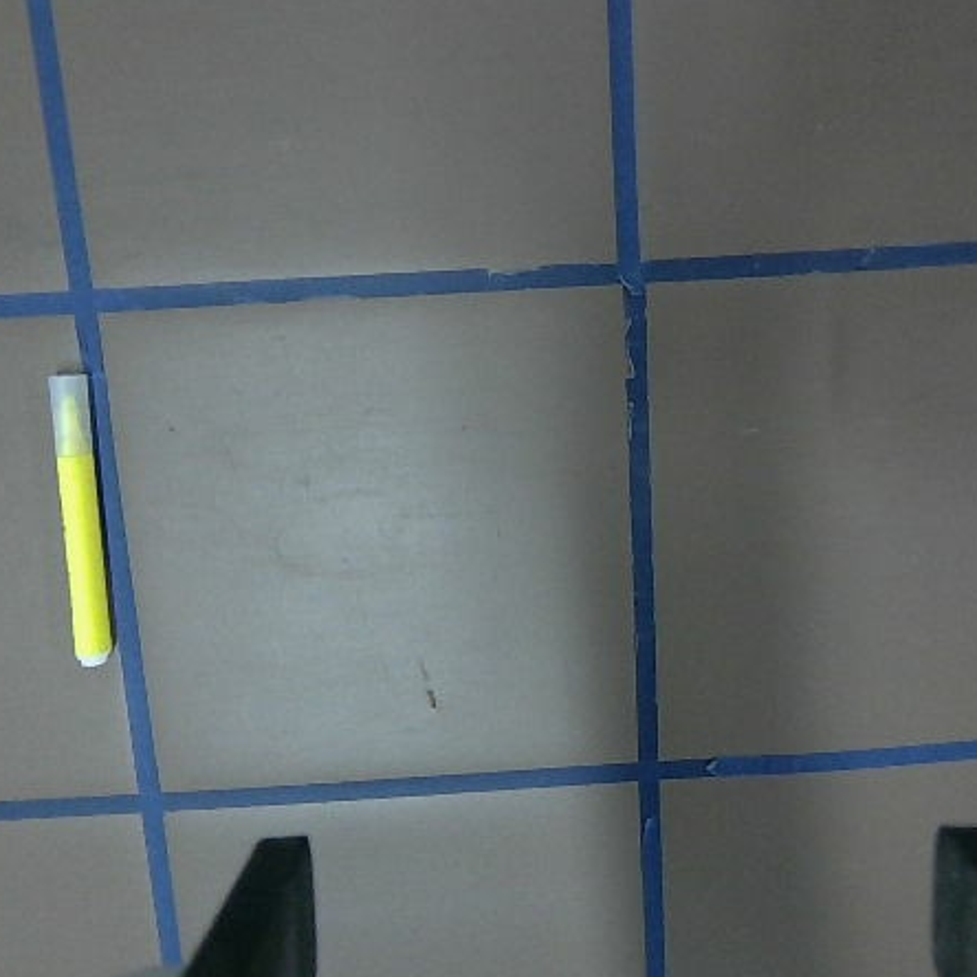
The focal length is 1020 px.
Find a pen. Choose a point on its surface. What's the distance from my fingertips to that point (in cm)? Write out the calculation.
Where the fingertips would meet: pixel (617, 854), depth ≈ 16.0 cm
Pen: pixel (71, 401), depth ≈ 44.9 cm
Forward = object depth − fingertip depth = 44.9 − 16.0 = 28.9 cm
Right of the fingertips ≈ -21.8 cm
Down from the fingertips ≈ -9.6 cm
Distance = √(forward² + right² + down²) = √(28.9² + (-21.8)² + (-9.6)²) = 37.5 cm
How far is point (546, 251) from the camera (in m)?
0.45
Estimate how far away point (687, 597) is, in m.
0.48
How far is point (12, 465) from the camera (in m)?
0.46
